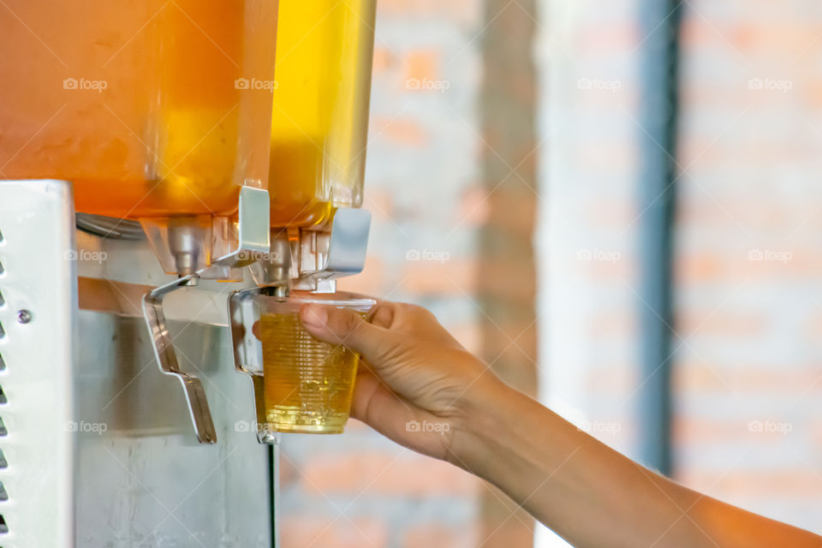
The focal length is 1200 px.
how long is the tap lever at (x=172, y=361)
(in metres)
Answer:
Roughly 0.096 meters
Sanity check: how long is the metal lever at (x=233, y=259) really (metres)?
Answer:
Roughly 0.150 meters
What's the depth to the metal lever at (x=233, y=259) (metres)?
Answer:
Roughly 0.676 meters
